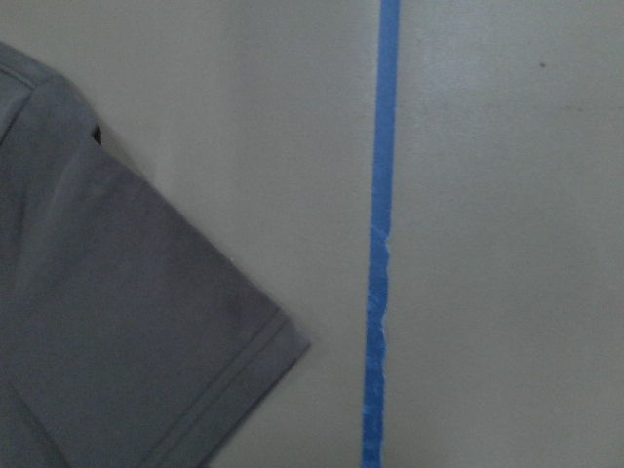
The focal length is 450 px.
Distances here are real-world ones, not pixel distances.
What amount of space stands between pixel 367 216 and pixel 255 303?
72 mm

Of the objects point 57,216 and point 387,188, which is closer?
point 387,188

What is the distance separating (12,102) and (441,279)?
0.855ft

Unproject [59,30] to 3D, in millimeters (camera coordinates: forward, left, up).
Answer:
(263, 148, 118)

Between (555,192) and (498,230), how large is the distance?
0.033 m

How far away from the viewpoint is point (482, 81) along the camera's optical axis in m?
0.228

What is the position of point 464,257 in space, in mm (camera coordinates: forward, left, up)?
(219, -74, -12)

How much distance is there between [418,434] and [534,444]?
5.2cm

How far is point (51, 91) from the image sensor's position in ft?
0.850

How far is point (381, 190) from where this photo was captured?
22.8cm

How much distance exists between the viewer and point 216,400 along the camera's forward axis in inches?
8.95

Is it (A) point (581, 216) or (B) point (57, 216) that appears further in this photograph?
(B) point (57, 216)

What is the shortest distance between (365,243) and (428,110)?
7.5cm

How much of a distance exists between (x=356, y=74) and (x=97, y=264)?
0.172m

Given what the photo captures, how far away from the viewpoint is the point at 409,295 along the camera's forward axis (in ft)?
0.724

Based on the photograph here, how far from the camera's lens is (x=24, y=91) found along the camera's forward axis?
0.857 feet

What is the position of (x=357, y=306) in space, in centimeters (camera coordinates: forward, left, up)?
(22.3, -2.2, -3.7)

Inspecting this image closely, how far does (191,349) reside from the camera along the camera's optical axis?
232 millimetres

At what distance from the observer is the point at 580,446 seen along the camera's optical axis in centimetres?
20.4

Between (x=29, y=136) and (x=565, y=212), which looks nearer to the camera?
(x=565, y=212)

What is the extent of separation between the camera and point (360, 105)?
23.5 cm
